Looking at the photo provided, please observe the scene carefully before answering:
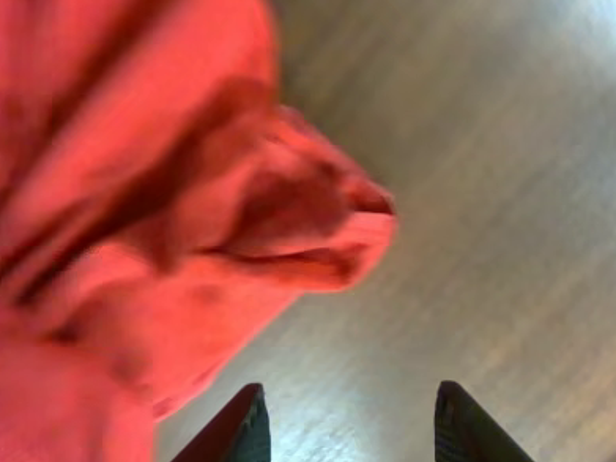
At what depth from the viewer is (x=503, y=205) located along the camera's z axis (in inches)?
10.11

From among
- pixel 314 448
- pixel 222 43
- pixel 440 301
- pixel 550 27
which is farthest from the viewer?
pixel 314 448

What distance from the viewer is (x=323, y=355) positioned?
0.941 ft

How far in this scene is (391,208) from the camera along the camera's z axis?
0.761 feet

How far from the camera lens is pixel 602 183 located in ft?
0.834

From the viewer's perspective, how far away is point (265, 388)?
0.293 metres

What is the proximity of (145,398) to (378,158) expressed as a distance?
16.9 centimetres

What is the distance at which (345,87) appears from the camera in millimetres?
233

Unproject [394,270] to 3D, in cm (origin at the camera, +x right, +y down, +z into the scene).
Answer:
(4.6, 2.1, 26.9)

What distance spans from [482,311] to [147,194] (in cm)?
18.6

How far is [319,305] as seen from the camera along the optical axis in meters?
0.274

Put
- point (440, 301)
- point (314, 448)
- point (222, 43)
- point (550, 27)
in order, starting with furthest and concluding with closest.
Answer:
point (314, 448)
point (440, 301)
point (550, 27)
point (222, 43)

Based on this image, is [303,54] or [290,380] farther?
[290,380]

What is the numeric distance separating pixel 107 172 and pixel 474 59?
170 mm

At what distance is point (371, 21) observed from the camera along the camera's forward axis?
222 mm

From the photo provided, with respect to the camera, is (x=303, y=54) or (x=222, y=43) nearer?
(x=222, y=43)

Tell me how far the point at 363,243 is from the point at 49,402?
0.480ft

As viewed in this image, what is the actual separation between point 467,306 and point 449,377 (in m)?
0.048

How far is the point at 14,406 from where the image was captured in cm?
21.1

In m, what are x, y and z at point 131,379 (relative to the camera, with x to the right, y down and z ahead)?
(-0.087, 0.074, 0.263)

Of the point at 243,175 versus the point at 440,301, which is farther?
the point at 440,301

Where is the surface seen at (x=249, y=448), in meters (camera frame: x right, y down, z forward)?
(-0.009, 0.033, 0.079)

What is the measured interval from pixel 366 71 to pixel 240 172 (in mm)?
74
